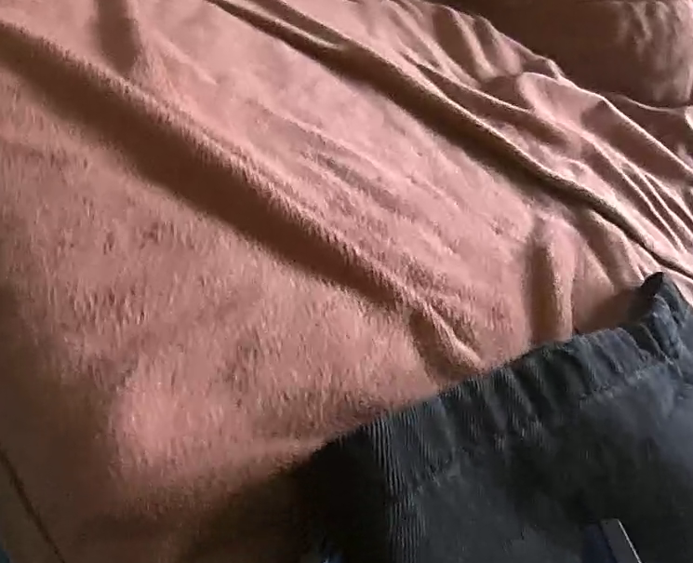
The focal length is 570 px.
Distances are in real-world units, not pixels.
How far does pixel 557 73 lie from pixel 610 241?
0.601ft

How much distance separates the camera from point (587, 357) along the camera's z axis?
0.144 m

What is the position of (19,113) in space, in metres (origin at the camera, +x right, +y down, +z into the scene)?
(-0.100, -0.054, 0.149)

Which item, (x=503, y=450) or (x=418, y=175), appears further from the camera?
(x=418, y=175)

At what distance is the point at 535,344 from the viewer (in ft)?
0.603

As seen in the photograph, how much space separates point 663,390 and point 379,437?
10.3 cm

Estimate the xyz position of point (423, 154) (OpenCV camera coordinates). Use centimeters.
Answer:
(3.2, -5.6, 24.7)

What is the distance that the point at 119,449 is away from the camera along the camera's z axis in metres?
0.102

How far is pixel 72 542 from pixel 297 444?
53 mm

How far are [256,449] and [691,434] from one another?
0.130 metres

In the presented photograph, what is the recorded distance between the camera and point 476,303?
18.4 centimetres

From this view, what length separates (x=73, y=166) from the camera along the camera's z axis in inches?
5.66

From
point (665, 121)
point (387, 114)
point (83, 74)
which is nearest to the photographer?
point (83, 74)

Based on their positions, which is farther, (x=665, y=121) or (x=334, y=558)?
(x=665, y=121)

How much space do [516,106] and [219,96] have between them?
0.197 metres

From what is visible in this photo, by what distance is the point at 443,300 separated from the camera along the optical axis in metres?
0.177

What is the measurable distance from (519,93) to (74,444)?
0.315 metres

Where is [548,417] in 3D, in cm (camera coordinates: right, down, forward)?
(4.8, 3.2, 12.8)

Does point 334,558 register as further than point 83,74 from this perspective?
No

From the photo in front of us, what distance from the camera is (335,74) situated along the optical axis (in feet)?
0.853

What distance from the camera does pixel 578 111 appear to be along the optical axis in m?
0.379

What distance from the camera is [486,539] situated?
106 mm

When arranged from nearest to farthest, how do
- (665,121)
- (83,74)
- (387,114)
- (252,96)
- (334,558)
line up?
1. (334,558)
2. (83,74)
3. (252,96)
4. (387,114)
5. (665,121)
